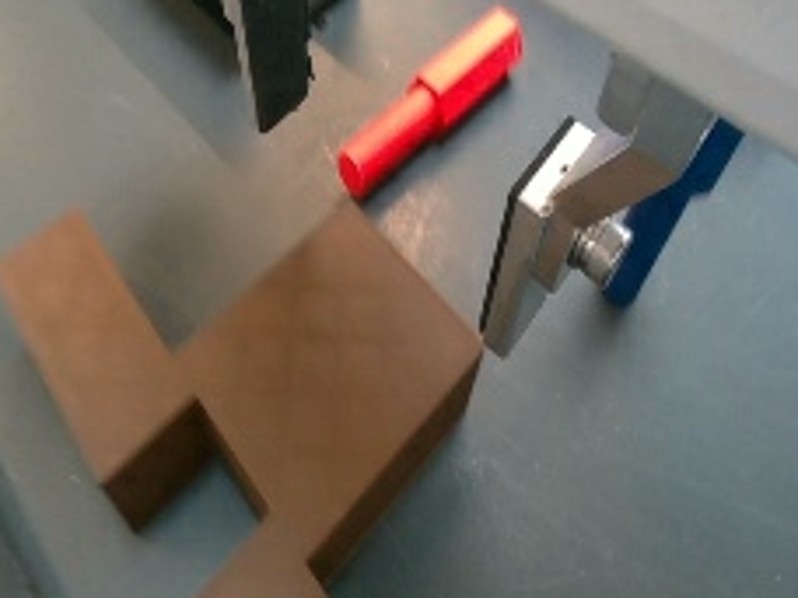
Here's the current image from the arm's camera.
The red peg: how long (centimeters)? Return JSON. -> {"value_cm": 10.0}
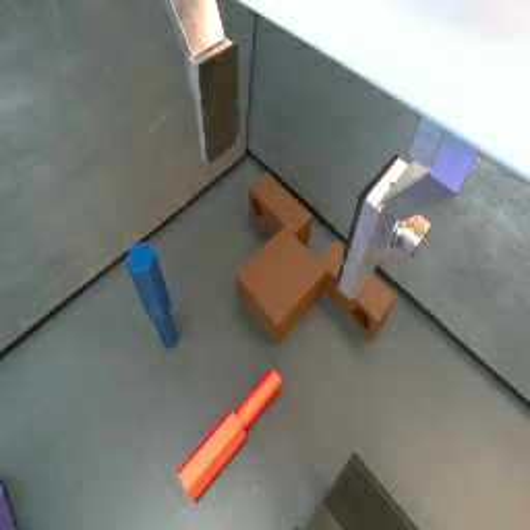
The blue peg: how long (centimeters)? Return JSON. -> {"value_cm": 9.6}
